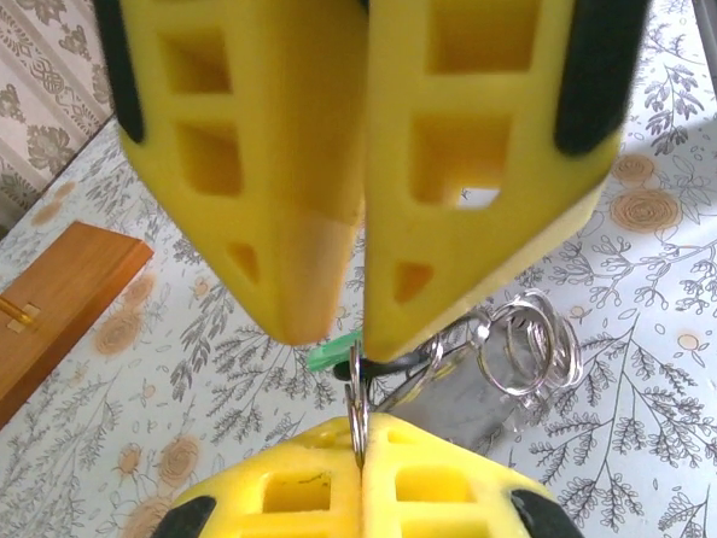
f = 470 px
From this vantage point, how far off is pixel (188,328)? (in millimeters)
361 millimeters
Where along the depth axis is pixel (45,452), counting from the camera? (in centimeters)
32.7 centimeters
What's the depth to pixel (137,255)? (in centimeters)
42.1 centimeters
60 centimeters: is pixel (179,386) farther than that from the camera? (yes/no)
No
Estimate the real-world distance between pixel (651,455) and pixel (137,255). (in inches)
16.0 inches
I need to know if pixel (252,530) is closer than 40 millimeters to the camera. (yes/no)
No
